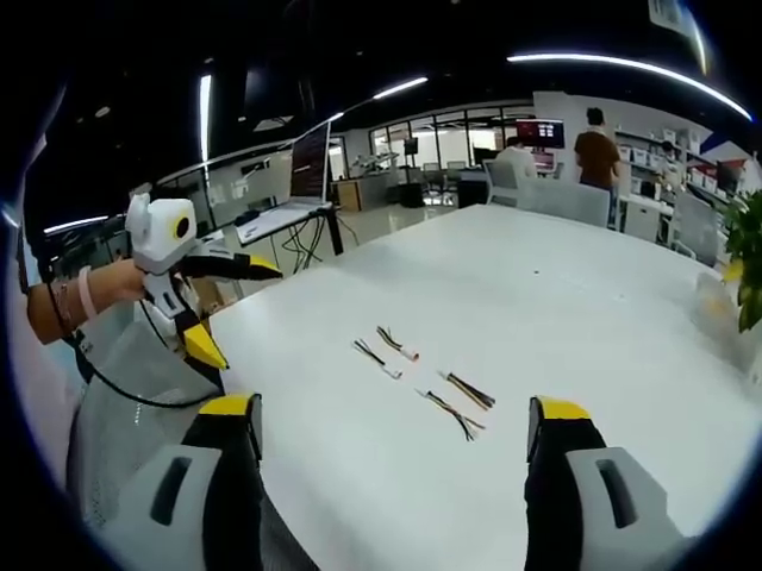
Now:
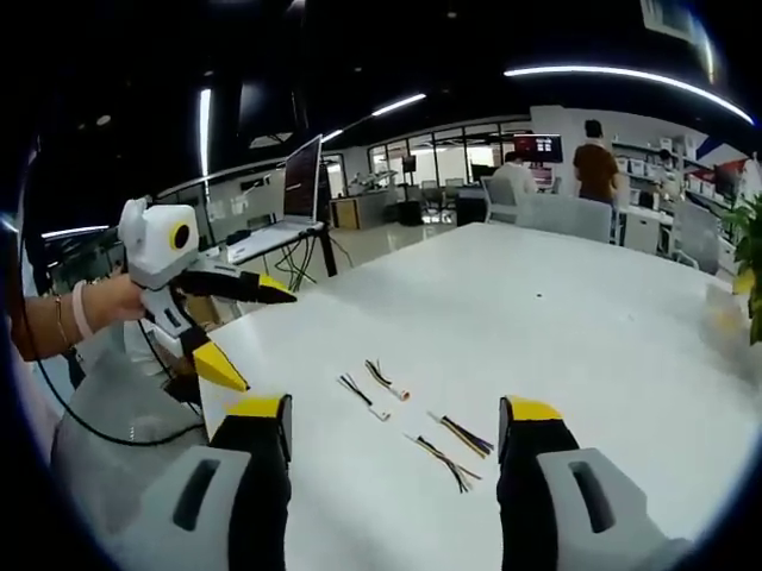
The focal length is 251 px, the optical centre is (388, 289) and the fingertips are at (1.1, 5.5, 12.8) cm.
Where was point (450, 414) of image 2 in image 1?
[455, 372]
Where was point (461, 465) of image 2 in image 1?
[467, 416]
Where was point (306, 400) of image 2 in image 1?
[321, 363]
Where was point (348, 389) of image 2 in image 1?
[362, 352]
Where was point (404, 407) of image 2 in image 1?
[414, 366]
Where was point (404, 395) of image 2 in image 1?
[414, 356]
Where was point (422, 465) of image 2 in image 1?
[430, 416]
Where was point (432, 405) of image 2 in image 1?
[440, 364]
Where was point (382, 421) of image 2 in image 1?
[395, 379]
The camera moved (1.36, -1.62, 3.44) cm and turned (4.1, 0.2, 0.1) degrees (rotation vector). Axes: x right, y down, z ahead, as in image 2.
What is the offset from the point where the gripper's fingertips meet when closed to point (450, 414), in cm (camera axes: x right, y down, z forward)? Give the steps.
In image 1: (455, 372)
Lens distortion: too large to triangulate
Estimated depth: about 25.1 cm
Right of the camera: about 6.9 cm
Down from the camera: about 14.2 cm
From the fingertips = (right, down, depth) - fingertips = (6.9, 14.2, 25.1) - (1.1, 5.5, 12.8) = (5.8, 8.7, 12.3) cm
If I closed now, would that point be between the fingertips? no
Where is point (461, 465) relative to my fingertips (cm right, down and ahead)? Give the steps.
In image 1: (467, 416)
Lens distortion: too large to triangulate
Estimated depth: about 18.9 cm
Right of the camera: about 7.0 cm
Down from the camera: about 17.0 cm
From the fingertips = (right, down, depth) - fingertips = (7.0, 17.0, 18.9) - (1.1, 5.5, 12.8) = (5.9, 11.5, 6.1) cm
If I closed now, would that point be between the fingertips? no
